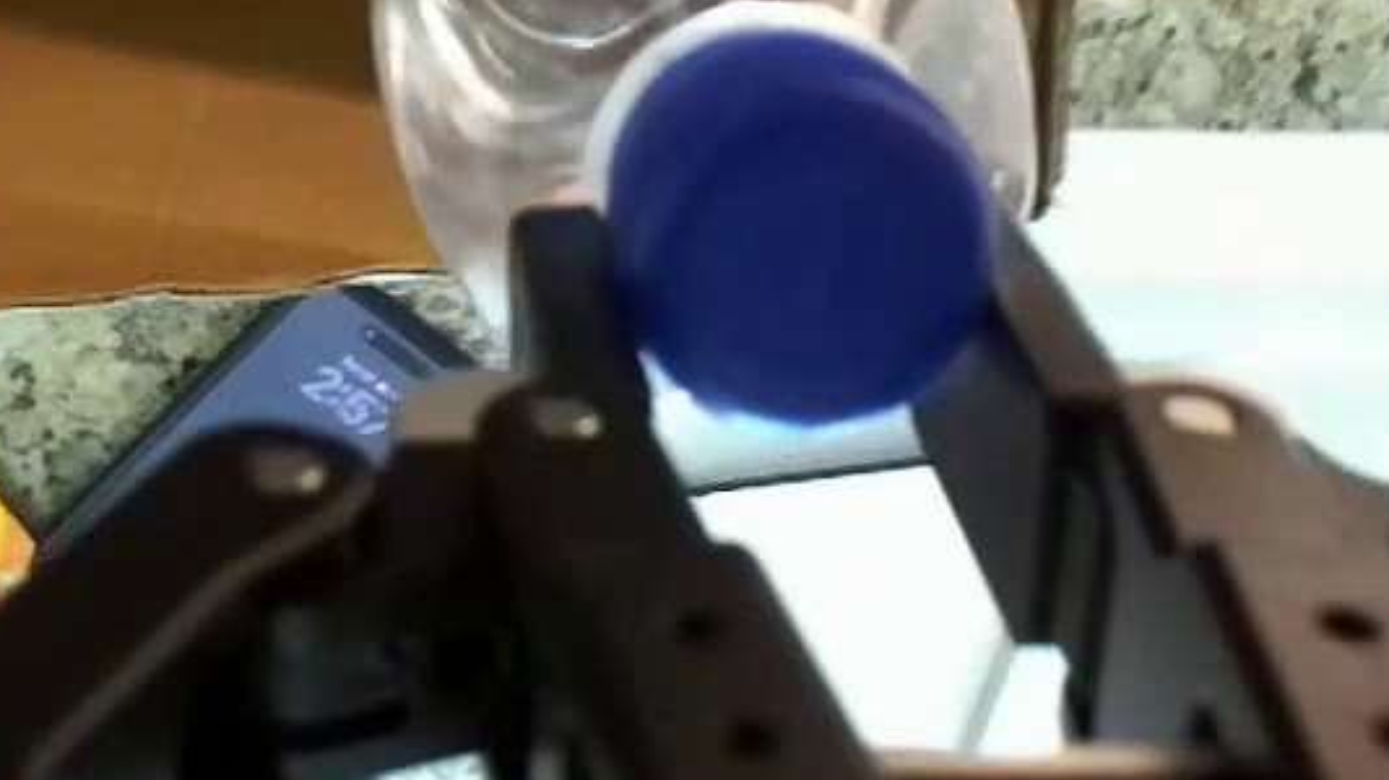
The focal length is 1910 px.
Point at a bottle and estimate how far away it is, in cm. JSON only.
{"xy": [698, 37], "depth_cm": 16.7}
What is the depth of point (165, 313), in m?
0.550
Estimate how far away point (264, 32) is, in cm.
51.7
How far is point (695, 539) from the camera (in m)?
0.107
